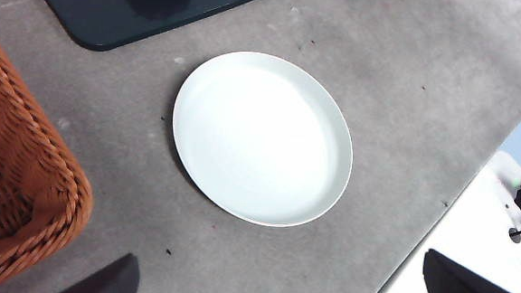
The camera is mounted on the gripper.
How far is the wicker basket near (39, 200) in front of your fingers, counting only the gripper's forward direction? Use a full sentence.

The approach depth from the fingertips to the wicker basket near (39, 200) is about 0.157 m.

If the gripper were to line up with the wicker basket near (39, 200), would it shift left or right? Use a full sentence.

Measured against the claw, the wicker basket near (39, 200) lies left.

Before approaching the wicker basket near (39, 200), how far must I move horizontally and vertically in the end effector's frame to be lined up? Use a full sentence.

The in-plane displacement from the gripper axis to the wicker basket near (39, 200) amounts to 0.171 m left and 0.054 m down.

